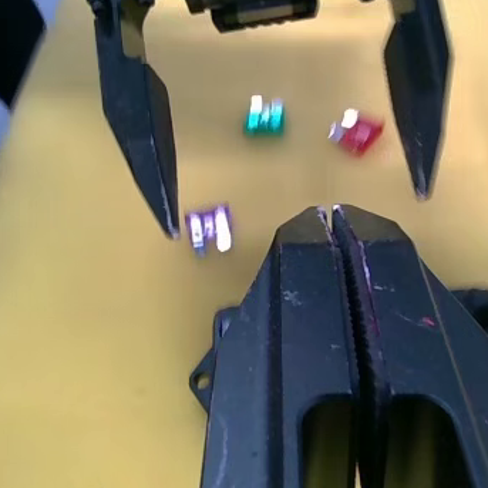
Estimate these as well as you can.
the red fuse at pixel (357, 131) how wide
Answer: A gripper closing on the red fuse at pixel (357, 131) needs an opening of about 0.7 inches.
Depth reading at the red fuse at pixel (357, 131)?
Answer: Measured from the camera, the red fuse at pixel (357, 131) is 9.7 inches away.
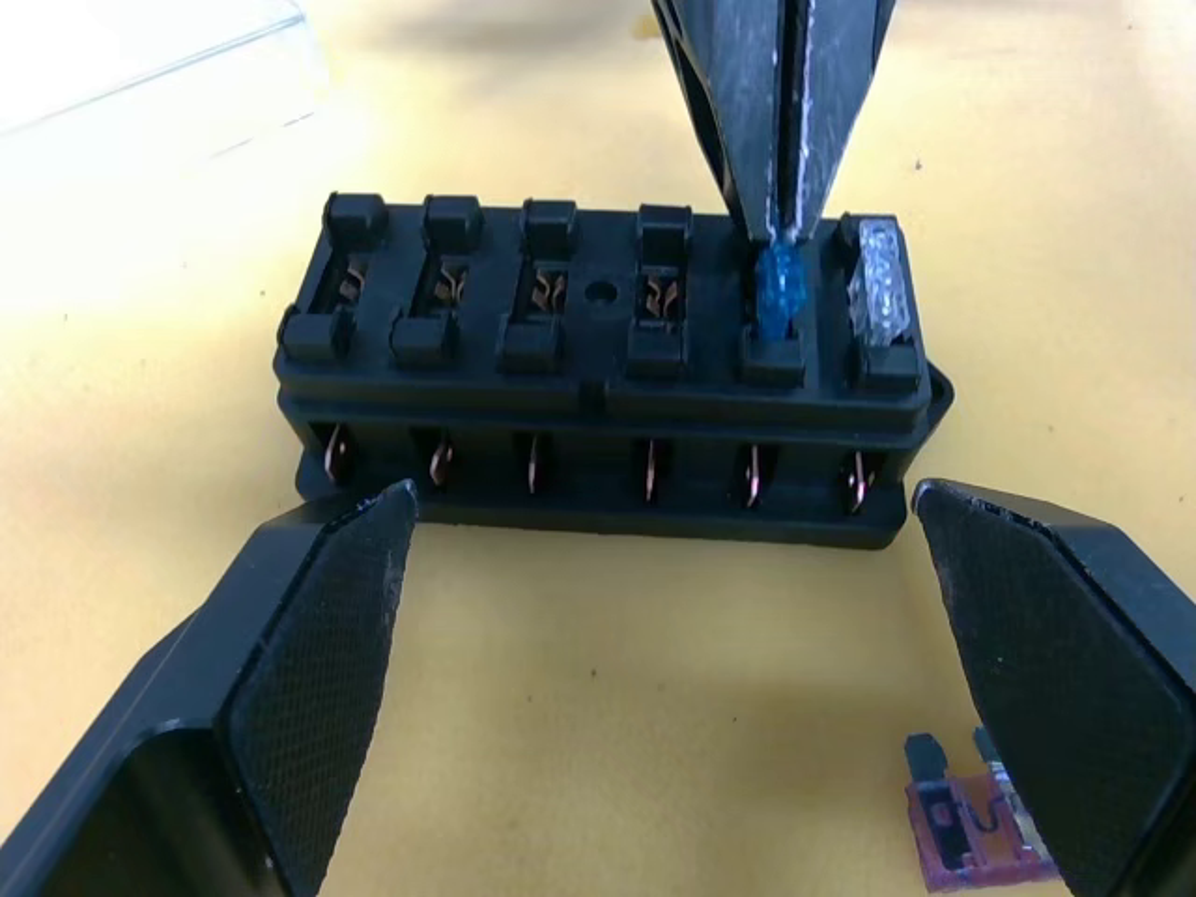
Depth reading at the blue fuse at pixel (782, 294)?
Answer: Measured from the camera, the blue fuse at pixel (782, 294) is 3.8 inches away.
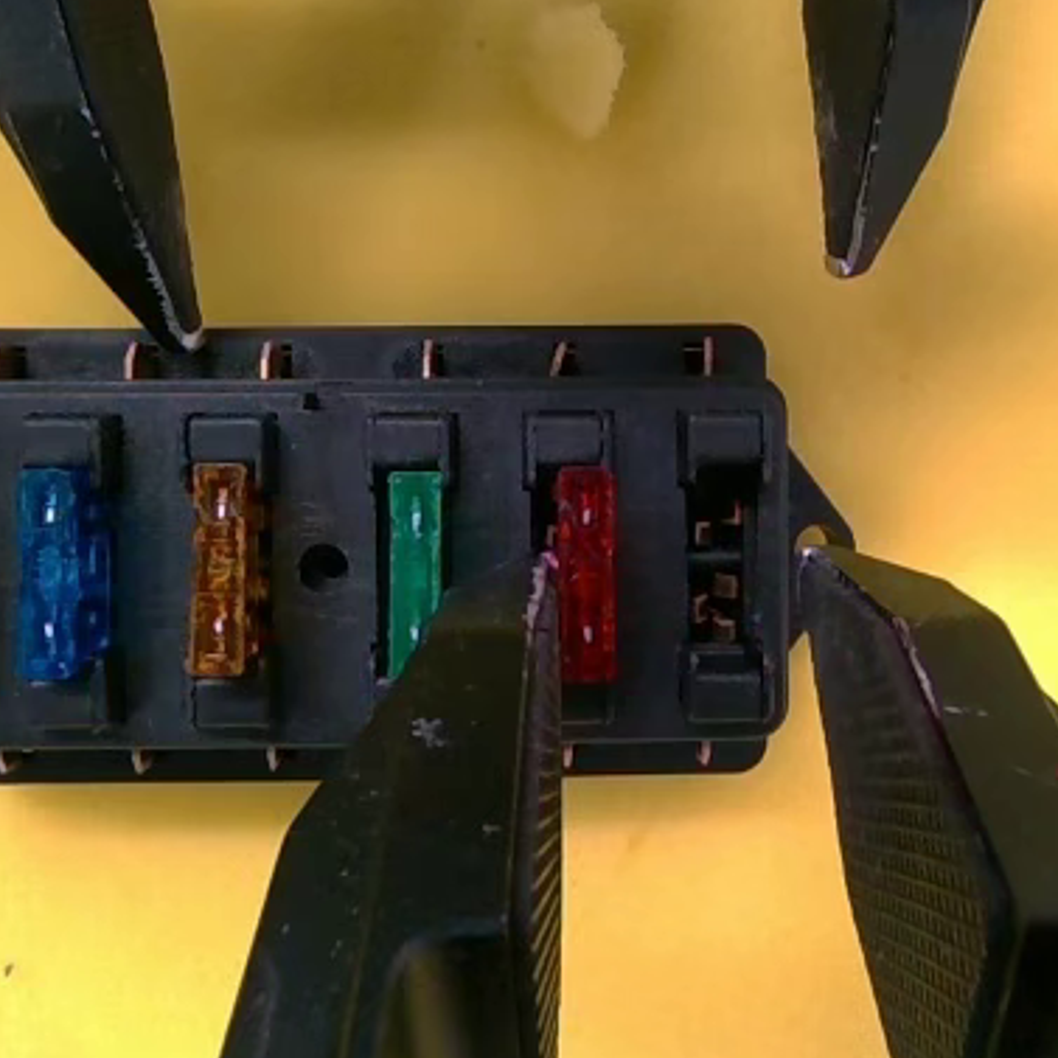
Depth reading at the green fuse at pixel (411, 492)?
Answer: Measured from the camera, the green fuse at pixel (411, 492) is 4.4 inches away.
